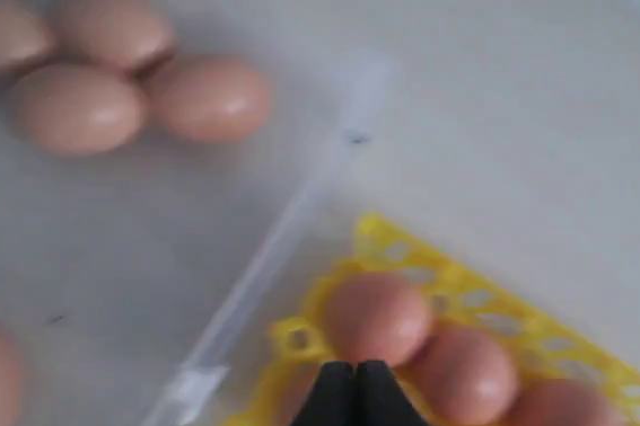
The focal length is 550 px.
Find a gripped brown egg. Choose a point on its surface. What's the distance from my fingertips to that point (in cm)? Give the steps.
Where the fingertips would meet: at (354, 404), depth ≈ 12.0 cm
Gripped brown egg: at (76, 109), depth ≈ 23.7 cm
Forward = object depth − fingertip depth = 23.7 − 12.0 = 11.7 cm
Right of the fingertips ≈ -11.6 cm
Down from the fingertips ≈ -9.2 cm
Total distance = √(forward² + right² + down²) = √(11.7² + (-11.6)² + (-9.2)²) = 18.9 cm
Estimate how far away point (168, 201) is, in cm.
28.6
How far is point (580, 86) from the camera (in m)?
0.356
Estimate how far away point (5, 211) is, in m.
0.269
